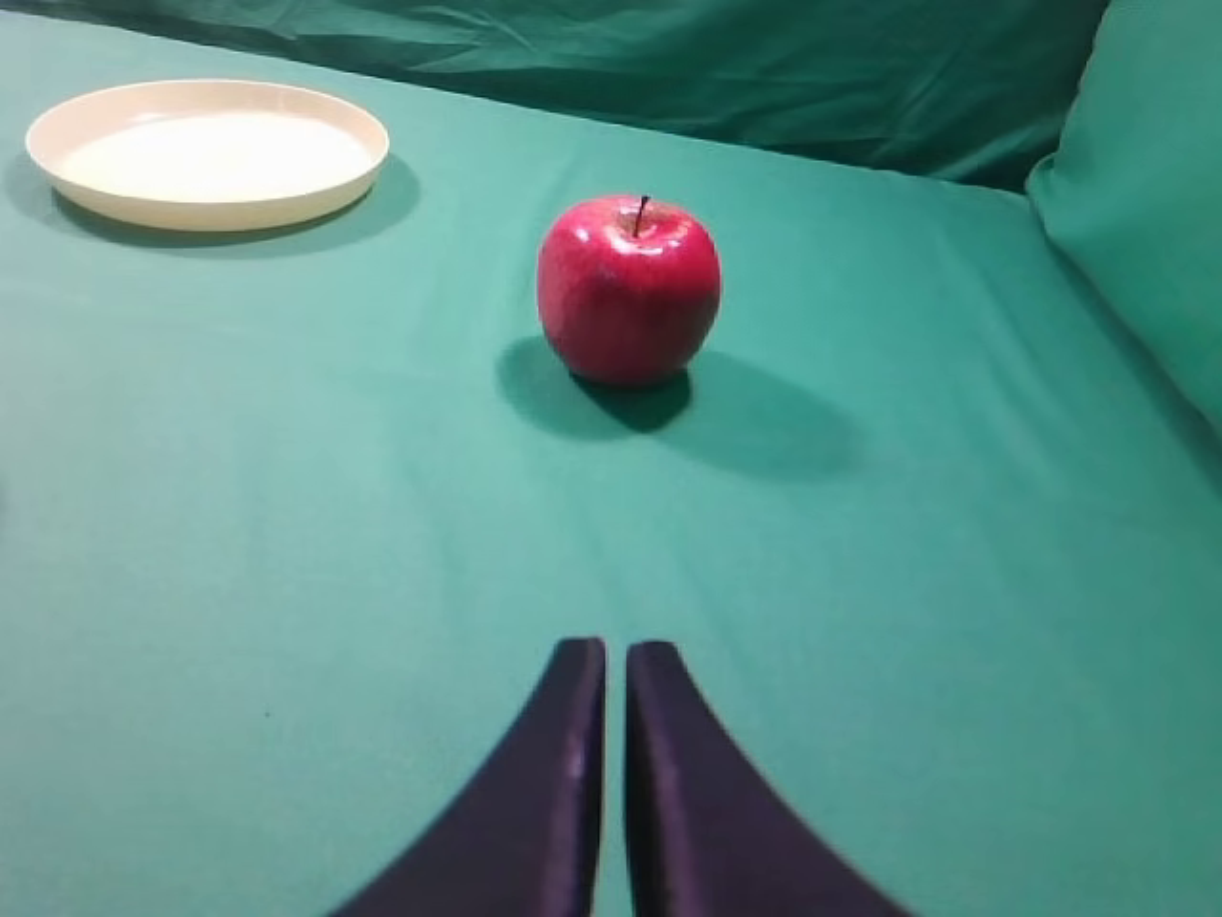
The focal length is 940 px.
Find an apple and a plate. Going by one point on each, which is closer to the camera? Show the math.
Apple: at (631, 268), depth ≈ 37.1 cm
Plate: at (176, 153), depth ≈ 54.9 cm
Comparison: 37.1 < 54.9
Answer: apple
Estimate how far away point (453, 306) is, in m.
0.45
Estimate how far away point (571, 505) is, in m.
0.35
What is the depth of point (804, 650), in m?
0.31
